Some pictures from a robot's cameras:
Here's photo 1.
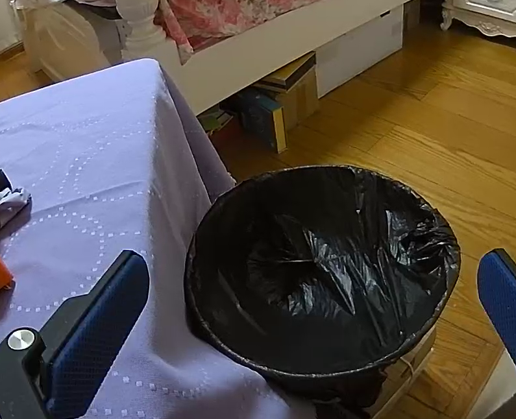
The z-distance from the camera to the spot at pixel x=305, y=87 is 127 cm.
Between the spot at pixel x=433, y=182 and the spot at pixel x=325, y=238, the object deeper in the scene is the spot at pixel x=433, y=182.
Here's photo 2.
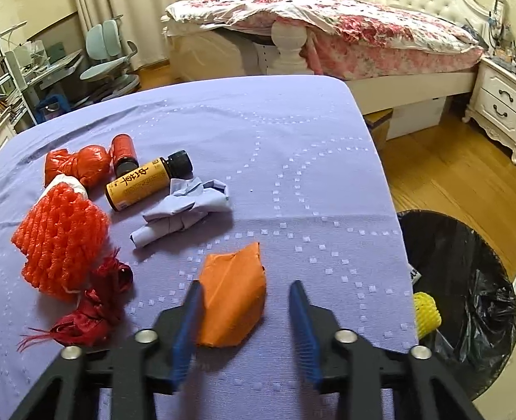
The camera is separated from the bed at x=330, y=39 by 59 cm.
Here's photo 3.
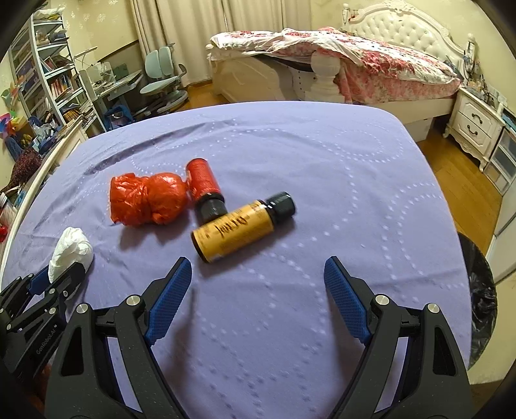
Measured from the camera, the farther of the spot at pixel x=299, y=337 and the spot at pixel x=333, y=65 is the spot at pixel x=333, y=65.
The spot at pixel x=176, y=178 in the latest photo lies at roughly 15 cm from the camera.
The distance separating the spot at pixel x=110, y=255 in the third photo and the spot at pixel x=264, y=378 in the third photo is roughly 16 cm.
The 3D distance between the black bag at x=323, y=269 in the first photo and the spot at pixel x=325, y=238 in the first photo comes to 4 cm.
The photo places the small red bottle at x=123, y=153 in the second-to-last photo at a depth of 20 cm.
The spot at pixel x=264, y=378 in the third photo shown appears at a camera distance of 8 cm.
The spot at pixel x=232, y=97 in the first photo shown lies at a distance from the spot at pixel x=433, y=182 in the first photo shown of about 68 cm.
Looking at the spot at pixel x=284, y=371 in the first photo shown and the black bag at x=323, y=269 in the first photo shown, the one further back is the black bag at x=323, y=269 in the first photo shown.
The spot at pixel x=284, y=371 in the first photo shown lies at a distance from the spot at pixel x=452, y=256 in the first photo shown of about 19 cm.
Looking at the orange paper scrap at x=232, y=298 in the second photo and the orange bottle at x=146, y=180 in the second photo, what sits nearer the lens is the orange paper scrap.
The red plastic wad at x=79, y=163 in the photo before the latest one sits 19 cm from the camera.
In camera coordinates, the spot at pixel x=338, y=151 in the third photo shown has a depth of 18 cm.
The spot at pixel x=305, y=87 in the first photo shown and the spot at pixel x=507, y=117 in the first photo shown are 75 cm apart.
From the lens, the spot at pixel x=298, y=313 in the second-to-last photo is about 9 cm away.
